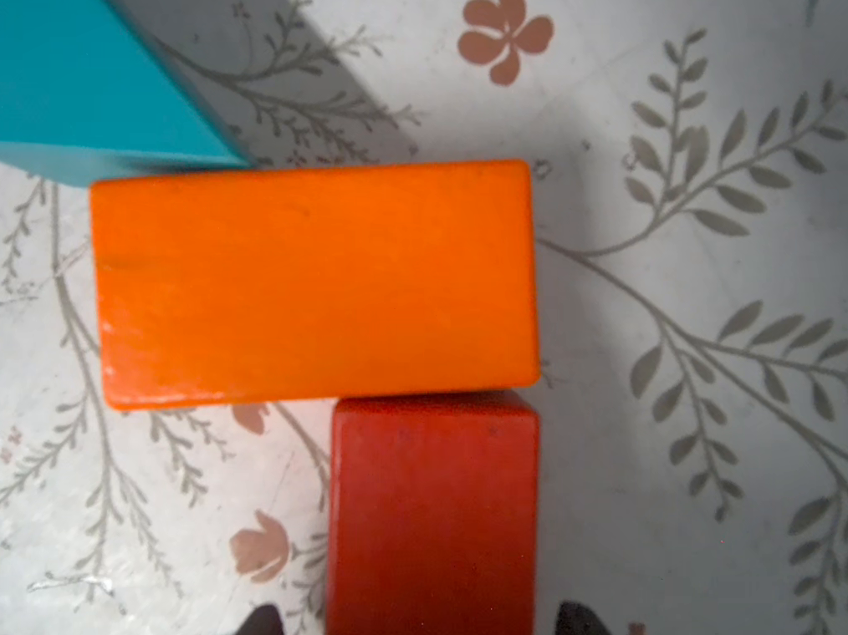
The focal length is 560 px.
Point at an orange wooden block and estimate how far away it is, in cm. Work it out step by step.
Position in the image: (303, 281)
Edge pixels: (98, 295), (534, 271)
Apparent span = sqrt((534 - 98)**2 + (295 - 271)**2) = 437 px
Real span ~ 5.9 cm
Distance from the camera = focal length * real span / apparent span = 560 * 5.9 / 437 = 7.6 cm
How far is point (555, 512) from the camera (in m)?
0.11
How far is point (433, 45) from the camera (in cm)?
10.5
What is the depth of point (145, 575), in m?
0.11
